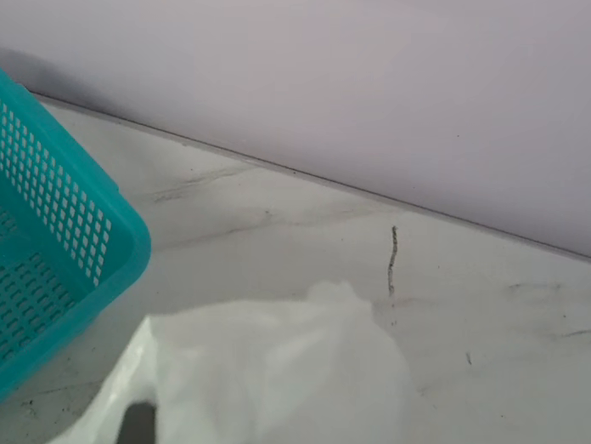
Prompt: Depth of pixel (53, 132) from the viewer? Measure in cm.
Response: 43.3

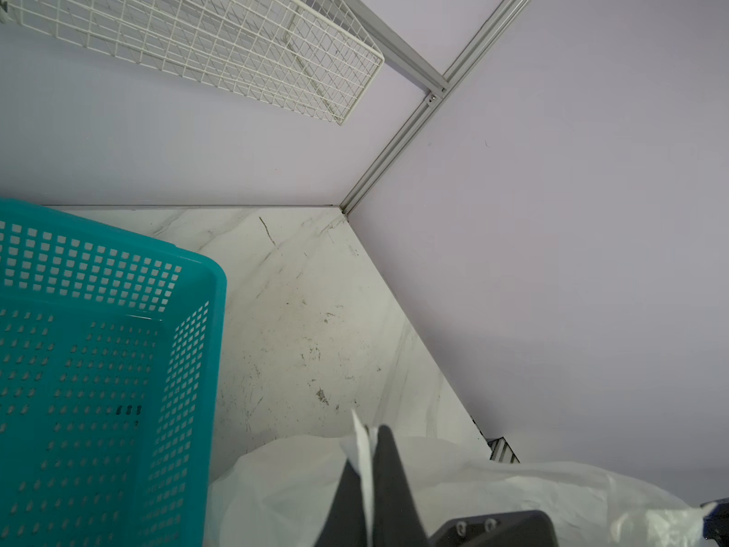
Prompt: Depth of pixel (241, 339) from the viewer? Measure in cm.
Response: 48.8

